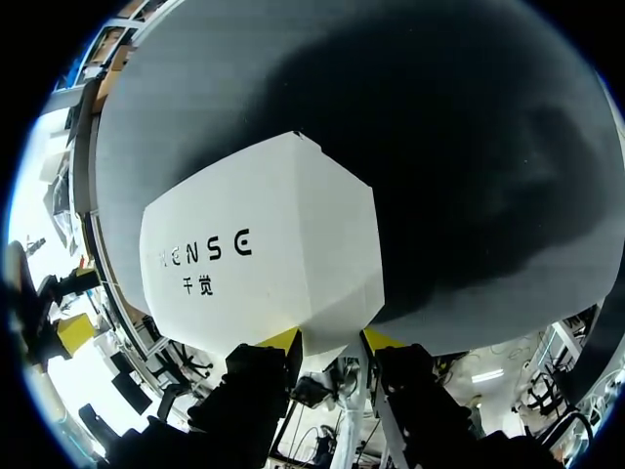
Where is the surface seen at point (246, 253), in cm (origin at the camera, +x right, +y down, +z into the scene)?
(-4.2, 0.2, 10.2)

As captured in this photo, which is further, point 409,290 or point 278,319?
point 409,290

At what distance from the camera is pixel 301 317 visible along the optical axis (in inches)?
3.87

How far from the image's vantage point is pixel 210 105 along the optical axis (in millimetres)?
143

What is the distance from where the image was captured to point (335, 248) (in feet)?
0.329

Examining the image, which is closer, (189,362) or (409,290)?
(409,290)

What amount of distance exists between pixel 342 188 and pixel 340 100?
3.07 inches

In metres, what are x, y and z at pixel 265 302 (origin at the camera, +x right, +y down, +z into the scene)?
(-0.032, 0.027, 0.102)

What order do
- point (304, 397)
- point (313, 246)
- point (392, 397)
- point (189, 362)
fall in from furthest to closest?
1. point (189, 362)
2. point (304, 397)
3. point (313, 246)
4. point (392, 397)

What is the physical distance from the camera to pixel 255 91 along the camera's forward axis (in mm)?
131

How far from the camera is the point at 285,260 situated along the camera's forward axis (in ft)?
0.318

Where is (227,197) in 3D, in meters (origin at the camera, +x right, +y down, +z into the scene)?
(-0.056, -0.030, 0.104)

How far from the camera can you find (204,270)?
11.2 centimetres

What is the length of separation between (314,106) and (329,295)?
13.3cm

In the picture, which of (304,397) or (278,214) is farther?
(304,397)

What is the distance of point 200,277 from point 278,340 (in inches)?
2.68

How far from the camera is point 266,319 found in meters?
0.103

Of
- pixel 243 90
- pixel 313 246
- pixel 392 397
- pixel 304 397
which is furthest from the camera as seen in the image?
pixel 304 397

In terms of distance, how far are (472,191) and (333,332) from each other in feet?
0.439

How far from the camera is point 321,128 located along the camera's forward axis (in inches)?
5.19

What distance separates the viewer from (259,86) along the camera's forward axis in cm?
12.9

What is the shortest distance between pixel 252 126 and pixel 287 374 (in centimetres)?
17.7

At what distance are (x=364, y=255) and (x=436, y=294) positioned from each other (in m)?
0.090
